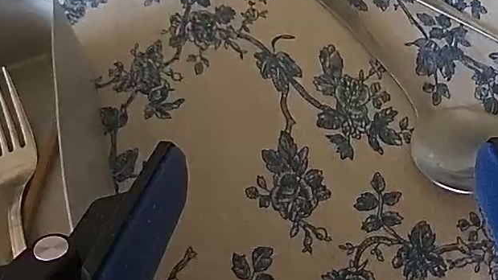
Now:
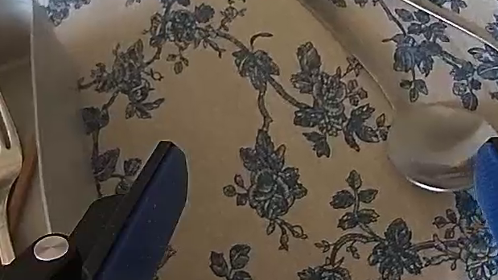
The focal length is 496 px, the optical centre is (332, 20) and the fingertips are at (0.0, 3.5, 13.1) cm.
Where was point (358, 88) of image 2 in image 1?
[381, 91]
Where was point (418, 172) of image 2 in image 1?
[442, 175]
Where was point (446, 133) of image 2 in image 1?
[468, 137]
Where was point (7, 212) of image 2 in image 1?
[21, 211]
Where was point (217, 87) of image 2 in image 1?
[239, 88]
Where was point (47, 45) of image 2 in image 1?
[65, 43]
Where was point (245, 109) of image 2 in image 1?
[268, 111]
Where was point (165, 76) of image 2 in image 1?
[185, 77]
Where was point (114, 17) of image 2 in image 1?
[133, 16]
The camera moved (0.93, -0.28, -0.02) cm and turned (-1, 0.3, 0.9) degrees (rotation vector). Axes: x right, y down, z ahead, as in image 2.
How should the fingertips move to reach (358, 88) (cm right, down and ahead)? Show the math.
In image 1: (381, 91)
Lens distortion: small
Without the rotation = (381, 91) rotated by (1, -0.3, -0.9) degrees = (379, 81)
Disparity in x = 379 - 358 = 21 px
Pixels from centre = 379 - 332 = 47 px
Depth = (focal length * move right - pixels from centre * move ahead) / disparity = (496 * 0.93 - 47 * (-0.02)) / 21 = (461.28 - (-0.94)) / 21 = 462.22 / 21 = 22.0 cm
Right of the camera = (x - centre x) * depth / focal length = (358 - 332) * 22.0 / 496 = 1.2 cm
Down from the camera = (y - centre y) * depth / focal length = (88 - 20) * 22.0 / 496 = 3.0 cm
From the fingertips = (right, down, depth) - fingertips = (1.2, 3.0, 22.0) - (0.0, 3.5, 13.1) = (1.2, -0.5, 8.9) cm
Is that point where the fingertips would close? no
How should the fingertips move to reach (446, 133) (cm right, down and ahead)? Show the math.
In image 1: (468, 137)
Lens distortion: too large to triangulate
Estimated depth ~ 19.6 cm
Right of the camera ~ 4.7 cm
Down from the camera ~ 4.7 cm
From the fingertips = (right, down, depth) - fingertips = (4.7, 4.7, 19.6) - (0.0, 3.5, 13.1) = (4.7, 1.2, 6.5) cm
Is that point where the fingertips would close? no
